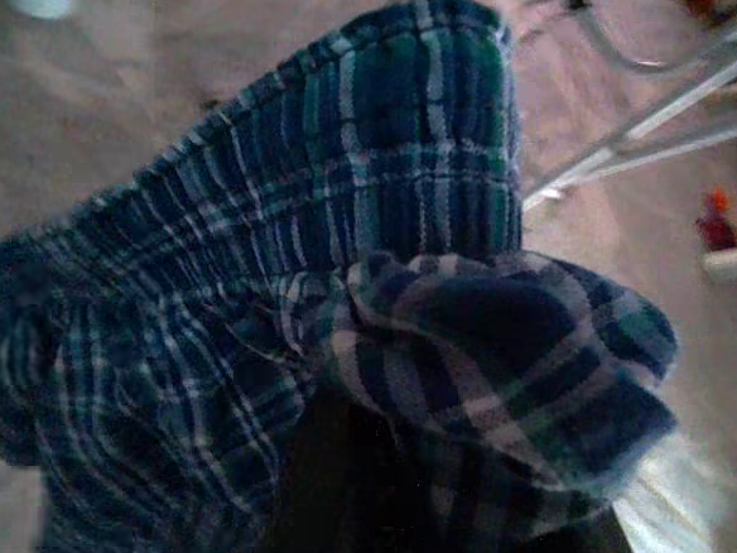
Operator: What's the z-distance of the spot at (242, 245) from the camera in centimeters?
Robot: 10.9 centimetres
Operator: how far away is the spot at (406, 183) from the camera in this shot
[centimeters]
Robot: 8.1 centimetres
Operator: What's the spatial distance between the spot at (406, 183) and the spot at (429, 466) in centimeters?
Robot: 4.2 centimetres
